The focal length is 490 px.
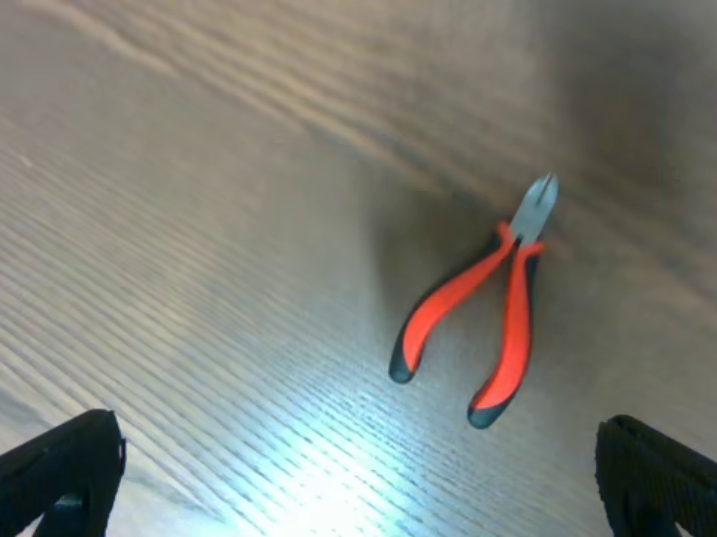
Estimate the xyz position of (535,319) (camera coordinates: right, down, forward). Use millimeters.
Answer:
(77, 22, 210)

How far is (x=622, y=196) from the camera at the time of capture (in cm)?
20.9

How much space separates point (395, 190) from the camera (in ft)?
0.747

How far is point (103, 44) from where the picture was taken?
0.268m

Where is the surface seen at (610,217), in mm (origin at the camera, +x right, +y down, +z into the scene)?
(109, -22, 209)

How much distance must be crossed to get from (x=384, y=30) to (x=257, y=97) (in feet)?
0.234

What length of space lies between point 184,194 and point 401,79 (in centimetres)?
12.2

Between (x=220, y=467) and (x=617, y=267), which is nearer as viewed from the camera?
(x=617, y=267)

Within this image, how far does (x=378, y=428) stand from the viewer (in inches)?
8.53

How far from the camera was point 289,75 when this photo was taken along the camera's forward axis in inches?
9.62

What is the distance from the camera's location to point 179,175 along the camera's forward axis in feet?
0.819

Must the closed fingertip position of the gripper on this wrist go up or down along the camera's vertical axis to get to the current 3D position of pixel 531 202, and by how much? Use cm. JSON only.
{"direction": "up", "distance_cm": 6.3}

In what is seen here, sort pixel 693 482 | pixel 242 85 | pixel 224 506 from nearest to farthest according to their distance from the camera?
pixel 693 482, pixel 224 506, pixel 242 85

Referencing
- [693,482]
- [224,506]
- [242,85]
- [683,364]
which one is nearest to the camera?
[693,482]

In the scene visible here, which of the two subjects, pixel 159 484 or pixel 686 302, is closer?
pixel 686 302

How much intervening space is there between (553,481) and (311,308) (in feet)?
0.422

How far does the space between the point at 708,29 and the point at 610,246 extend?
10.6 cm

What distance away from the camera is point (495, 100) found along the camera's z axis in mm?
224

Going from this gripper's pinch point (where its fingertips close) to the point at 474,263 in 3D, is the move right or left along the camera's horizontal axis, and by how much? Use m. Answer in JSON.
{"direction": "right", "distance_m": 0.051}

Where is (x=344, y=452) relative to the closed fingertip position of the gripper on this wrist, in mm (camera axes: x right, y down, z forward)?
(-6, 49, 123)

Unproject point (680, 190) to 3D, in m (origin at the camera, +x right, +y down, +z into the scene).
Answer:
(0.138, -0.034, 0.205)

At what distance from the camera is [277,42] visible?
0.248 meters

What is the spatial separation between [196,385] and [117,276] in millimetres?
71

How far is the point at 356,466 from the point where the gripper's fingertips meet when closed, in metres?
0.133

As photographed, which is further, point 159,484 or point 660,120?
point 159,484

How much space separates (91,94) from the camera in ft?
0.871

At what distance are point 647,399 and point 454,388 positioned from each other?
7.9cm
